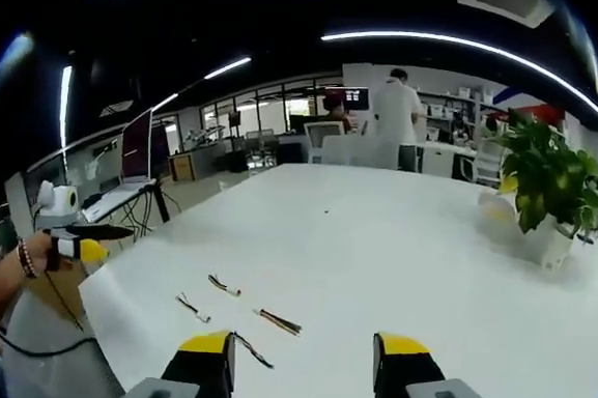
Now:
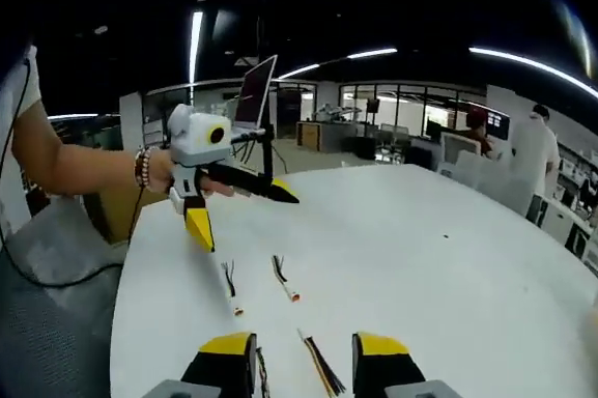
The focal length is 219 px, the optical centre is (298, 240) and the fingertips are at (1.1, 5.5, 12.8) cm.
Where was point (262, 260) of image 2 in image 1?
[202, 281]
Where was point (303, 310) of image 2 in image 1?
[249, 298]
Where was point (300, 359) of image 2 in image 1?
[264, 325]
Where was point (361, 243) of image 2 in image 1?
[265, 241]
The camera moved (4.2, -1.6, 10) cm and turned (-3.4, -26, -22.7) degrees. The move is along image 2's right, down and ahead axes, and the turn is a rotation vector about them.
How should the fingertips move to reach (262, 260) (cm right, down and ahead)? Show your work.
Same point in image 1: (202, 281)
Lens distortion: too large to triangulate
Depth ≈ 31.9 cm
Right of the camera = (x − centre x) × depth / focal length = (262 − 298) × 31.9 / 219 = -5.2 cm
Down from the camera = (y − centre y) × depth / focal length = (260 − 240) × 31.9 / 219 = 2.9 cm
From the fingertips = (right, down, depth) − fingertips = (-5.2, 2.9, 31.9) − (1.1, 5.5, 12.8) = (-6.3, -2.6, 19.1) cm
Between the fingers? no
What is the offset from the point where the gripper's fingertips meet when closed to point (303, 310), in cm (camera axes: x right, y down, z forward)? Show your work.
Same point in image 1: (249, 298)
Lens distortion: small
Without the rotation = (249, 298) rotated by (3.4, 26, 22.7) degrees = (332, 280)
Disparity in y = 280 − 310 = -30 px
Pixels from centre = 280 − 240 = 40 px
Depth = (focal length × move down − pixels from centre × move ahead) / disparity = (219 × (-1.6) − 40 × 10) / (-30) = (-350.4 − 400) / (-30) = -750.4 / (-30) = 25.0 cm
Right of the camera ≈ 0.5 cm
Down from the camera ≈ 8.3 cm
From the fingertips = (right, down, depth) − fingertips = (0.5, 8.3, 25.0) − (1.1, 5.5, 12.8) = (-0.6, 2.8, 12.2) cm
Between the fingers? no
